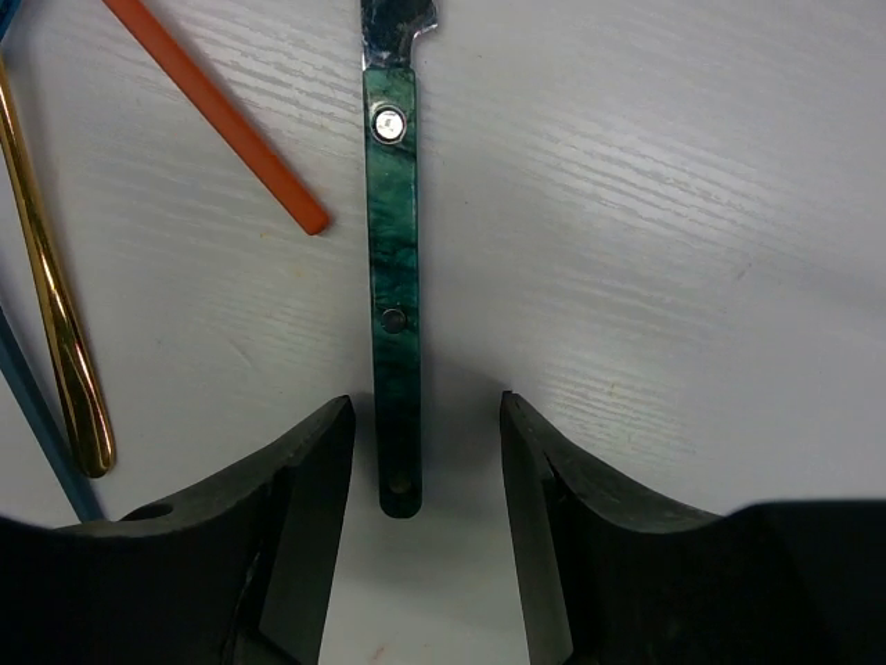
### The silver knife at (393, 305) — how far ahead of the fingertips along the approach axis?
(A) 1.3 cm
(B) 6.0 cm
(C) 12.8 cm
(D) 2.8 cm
A

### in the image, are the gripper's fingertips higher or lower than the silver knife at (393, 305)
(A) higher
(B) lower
B

